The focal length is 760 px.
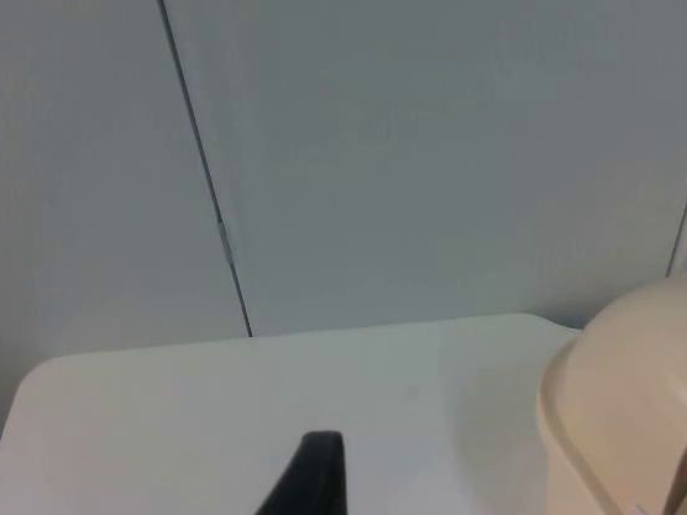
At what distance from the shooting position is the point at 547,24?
53.6cm

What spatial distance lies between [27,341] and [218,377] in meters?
0.18

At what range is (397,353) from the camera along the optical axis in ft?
2.35

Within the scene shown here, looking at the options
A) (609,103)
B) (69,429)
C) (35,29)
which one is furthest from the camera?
(69,429)

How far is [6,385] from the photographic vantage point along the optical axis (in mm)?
770

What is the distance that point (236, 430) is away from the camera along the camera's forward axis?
0.66 metres

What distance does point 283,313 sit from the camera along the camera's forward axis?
0.72m

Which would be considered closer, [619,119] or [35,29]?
[35,29]

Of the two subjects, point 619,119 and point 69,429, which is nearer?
point 619,119

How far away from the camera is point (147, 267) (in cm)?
67.3

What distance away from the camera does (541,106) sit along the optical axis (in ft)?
1.91

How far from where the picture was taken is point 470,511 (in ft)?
1.92

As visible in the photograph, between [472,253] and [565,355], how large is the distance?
0.637 ft

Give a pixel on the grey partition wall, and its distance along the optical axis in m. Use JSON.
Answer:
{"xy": [396, 135], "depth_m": 0.592}

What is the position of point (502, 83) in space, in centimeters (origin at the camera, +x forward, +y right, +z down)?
(56.6, 11.8, -13.0)

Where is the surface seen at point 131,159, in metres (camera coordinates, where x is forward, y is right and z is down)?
(0.595, -0.164, -0.075)

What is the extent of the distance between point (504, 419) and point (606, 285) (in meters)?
0.17

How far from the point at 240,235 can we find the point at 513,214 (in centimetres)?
23.6
